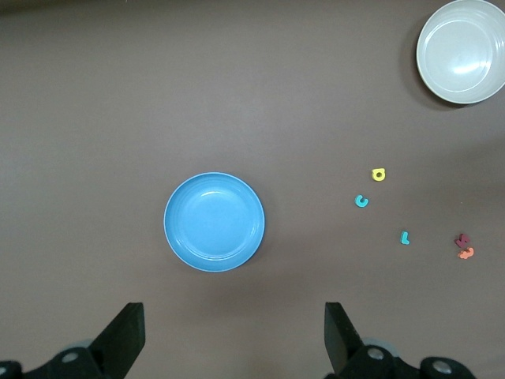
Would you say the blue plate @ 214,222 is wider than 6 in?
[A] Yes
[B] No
A
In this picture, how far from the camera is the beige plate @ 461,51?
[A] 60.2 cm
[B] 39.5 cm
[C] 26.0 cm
A
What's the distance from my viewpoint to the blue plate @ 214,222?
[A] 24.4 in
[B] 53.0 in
A
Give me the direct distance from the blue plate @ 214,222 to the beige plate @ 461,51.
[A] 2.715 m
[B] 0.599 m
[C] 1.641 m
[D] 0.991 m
B
